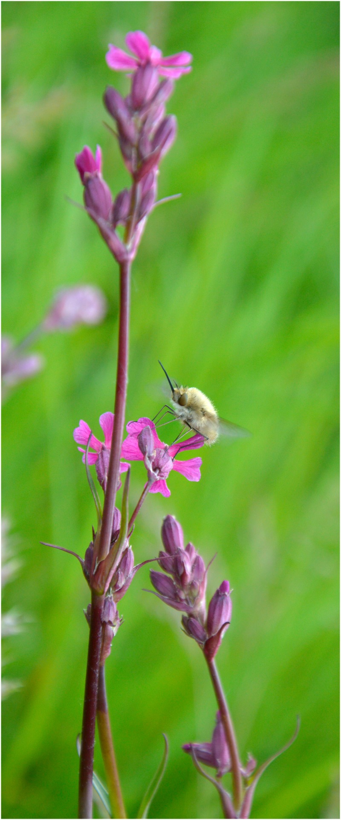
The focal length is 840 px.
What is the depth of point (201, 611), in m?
0.171
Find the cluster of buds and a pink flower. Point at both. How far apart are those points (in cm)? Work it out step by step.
Cluster of buds: pixel (133, 143), depth ≈ 15.7 cm
Pink flower: pixel (147, 56), depth ≈ 16.3 cm
Gap in the image plane ≈ 1.9 cm
Depth gap = 16.3 − 15.7 = 0.6 cm
Total distance = √(gap in the image plane² + depth gap²) = √(1.9² + 0.6²) = 2.0 cm
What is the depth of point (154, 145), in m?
0.158
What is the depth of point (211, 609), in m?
0.170
